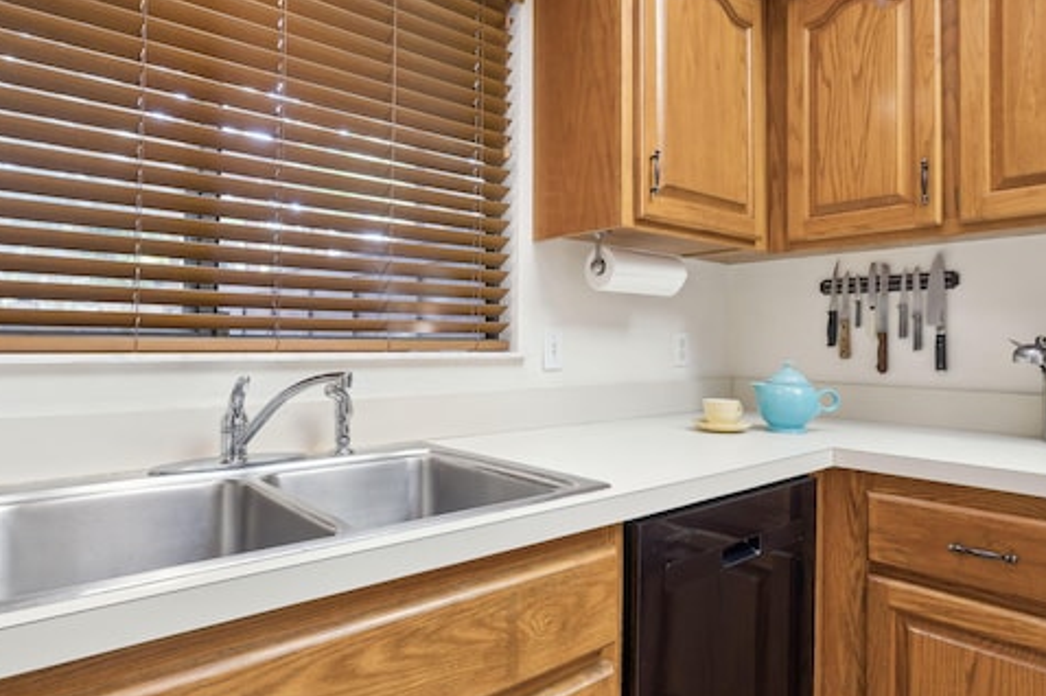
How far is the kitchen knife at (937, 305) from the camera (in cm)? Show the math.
Edges: (938, 252), (937, 371)
Actual size parallel to the image plane ~ 32.9 cm
Size in pixels = sqrt((938 - 937)**2 + (371 - 252)**2) = 119 px
Focal length ~ 650 px
Depth = focal length * actual size / size in pixels = 650 * 32.9 / 119 = 179.7 cm
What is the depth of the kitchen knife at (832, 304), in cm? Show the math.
Edges: (835, 261), (832, 347)
Actual size parallel to the image plane ~ 26.7 cm
Size in pixels = sqrt((835 - 832)**2 + (347 - 261)**2) = 86 px
Depth = focal length * actual size / size in pixels = 650 * 26.7 / 86 = 201.8 cm
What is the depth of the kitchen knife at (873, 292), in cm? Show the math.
Edges: (875, 261), (873, 332)
Actual size parallel to the image plane ~ 20.8 cm
Size in pixels = sqrt((875 - 873)**2 + (332 - 261)**2) = 71 px
Depth = focal length * actual size / size in pixels = 650 * 20.8 / 71 = 190.4 cm
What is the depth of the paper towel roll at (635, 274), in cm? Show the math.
Edges: (585, 266), (685, 282)
Actual size parallel to the image plane ~ 26.7 cm
Size in pixels = sqrt((685 - 585)**2 + (282 - 266)**2) = 101 px
Depth = focal length * actual size / size in pixels = 650 * 26.7 / 101 = 171.8 cm
